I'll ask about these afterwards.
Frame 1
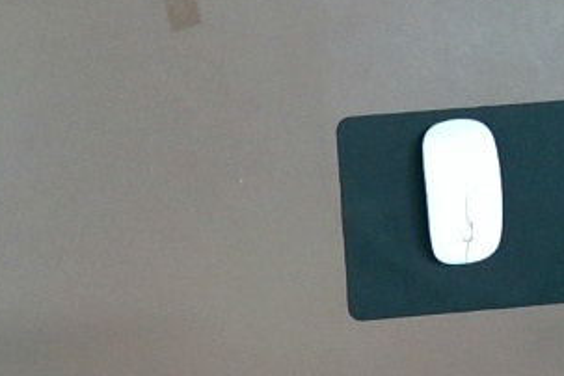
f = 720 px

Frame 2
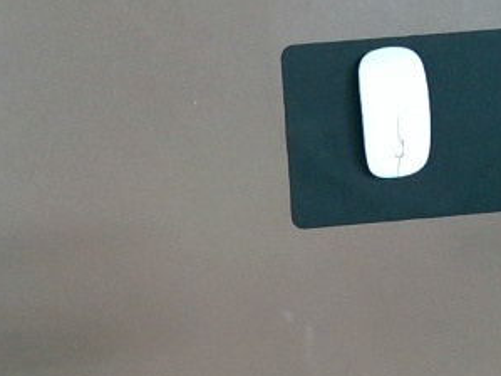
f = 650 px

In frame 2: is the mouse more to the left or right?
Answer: right
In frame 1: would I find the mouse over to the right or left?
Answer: right
